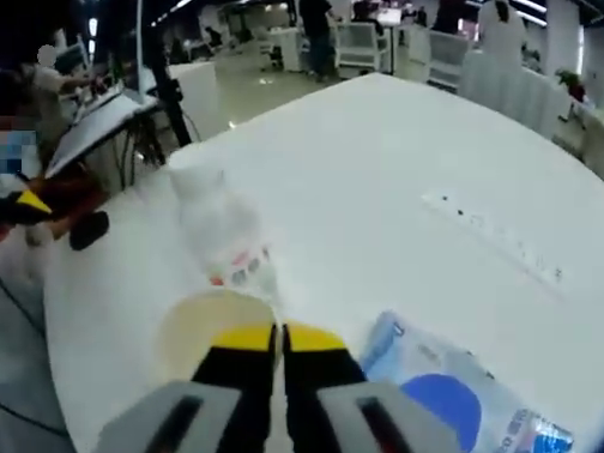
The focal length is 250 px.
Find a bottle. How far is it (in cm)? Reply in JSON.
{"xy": [222, 229], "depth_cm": 15.6}
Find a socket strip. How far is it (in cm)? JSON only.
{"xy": [475, 221], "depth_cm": 27.3}
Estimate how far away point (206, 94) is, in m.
1.726
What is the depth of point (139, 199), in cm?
43.2
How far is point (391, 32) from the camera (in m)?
2.375
